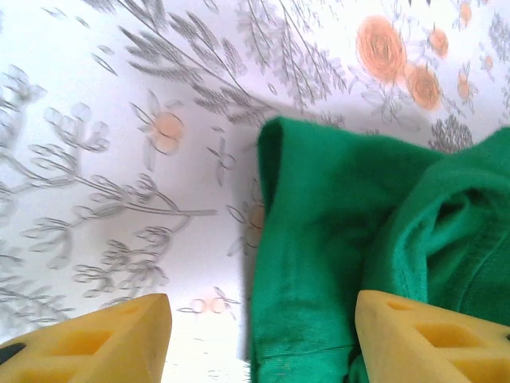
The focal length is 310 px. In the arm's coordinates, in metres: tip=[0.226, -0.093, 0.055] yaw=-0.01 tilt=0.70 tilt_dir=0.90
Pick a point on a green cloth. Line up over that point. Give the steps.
Green cloth: at (323, 187)
Going straight down, the gripper lands at: (215, 280)
Gap right in the picture ≈ 0.043 m
Gap up in the picture ≈ 0.039 m
Picture right, in the arm's axes = (cos(yaw), sin(yaw)) = (cos(-0.01), sin(-0.01)) = (1.000, -0.010)
Picture up, in the arm's axes = (-sin(yaw), cos(yaw)) = (0.010, 1.000)
Move = gap right × picture right + gap up × picture up = 0.043 × (1.000, -0.010) + 0.039 × (0.010, 1.000) = (0.043, 0.039) m
New position = tip + move = (0.226, -0.093) + (0.043, 0.039) = (0.269, -0.054) m
Distance to move = √(0.043² + 0.039²) = 0.058 m
Already lined up (within 0.02 m)? 0.058 ≥ 0.02, so no
